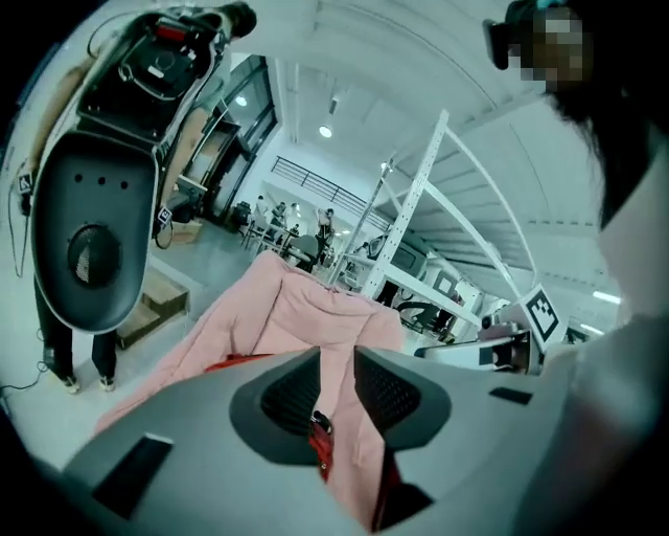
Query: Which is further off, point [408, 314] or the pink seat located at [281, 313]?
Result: point [408, 314]
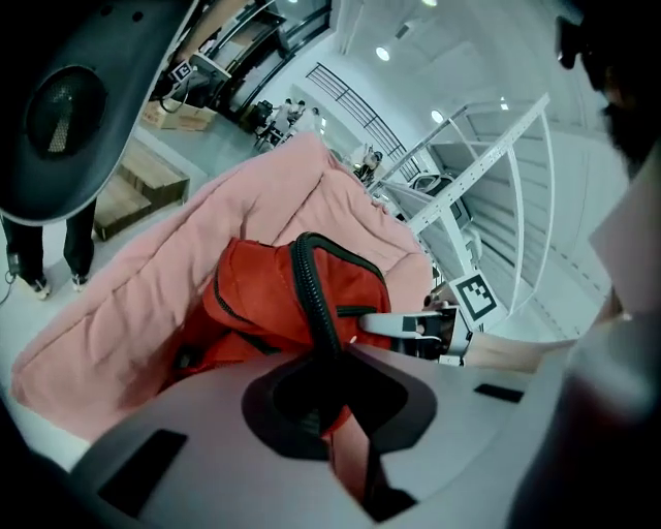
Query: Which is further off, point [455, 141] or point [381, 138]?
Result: point [381, 138]
